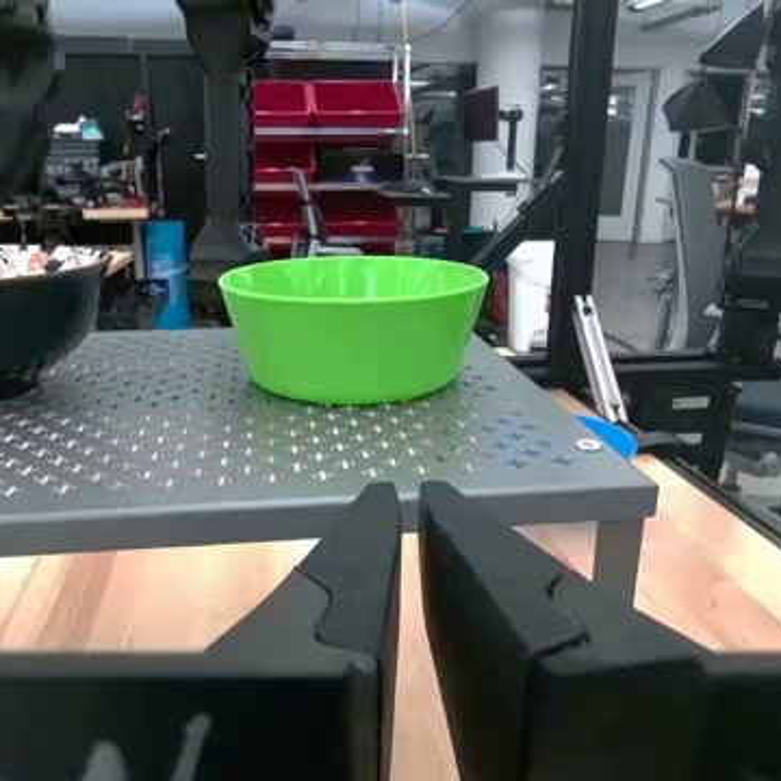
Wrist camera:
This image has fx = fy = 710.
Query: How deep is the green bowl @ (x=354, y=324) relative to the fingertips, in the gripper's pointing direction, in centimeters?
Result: The green bowl @ (x=354, y=324): 16.2 centimeters.
